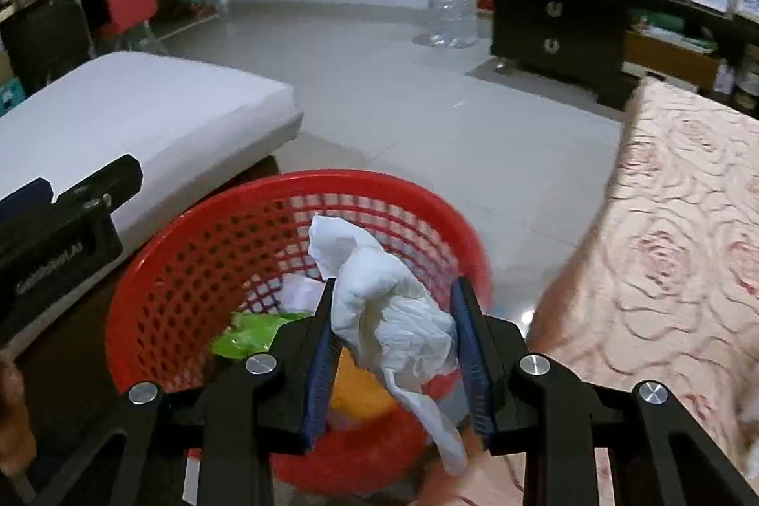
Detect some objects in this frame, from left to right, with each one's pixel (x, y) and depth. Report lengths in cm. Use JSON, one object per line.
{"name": "red plastic basket", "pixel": [231, 252], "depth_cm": 27.6}
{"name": "green plastic wrapper", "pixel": [248, 334], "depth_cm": 24.3}

